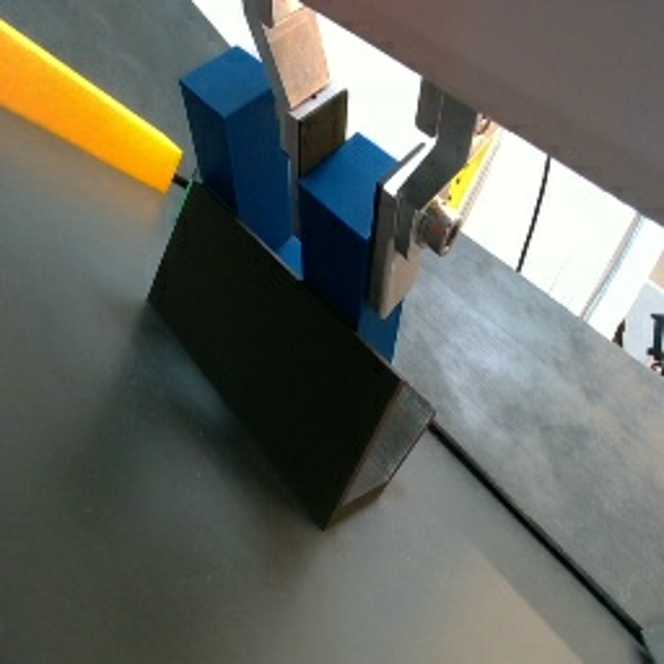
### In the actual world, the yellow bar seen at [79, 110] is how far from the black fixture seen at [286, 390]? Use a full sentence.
The distance separating the yellow bar seen at [79, 110] and the black fixture seen at [286, 390] is roughly 11.2 inches.

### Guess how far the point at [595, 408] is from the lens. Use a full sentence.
Seen from the camera, the point at [595, 408] lies at a depth of 14.4 inches.

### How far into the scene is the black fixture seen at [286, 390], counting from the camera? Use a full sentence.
From where the picture was taken, the black fixture seen at [286, 390] is about 6.0 inches away.

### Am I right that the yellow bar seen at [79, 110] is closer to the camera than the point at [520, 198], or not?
yep

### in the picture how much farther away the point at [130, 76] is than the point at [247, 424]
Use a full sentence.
The distance from the camera to the point at [130, 76] exceeds that to the point at [247, 424] by 11.1 inches.

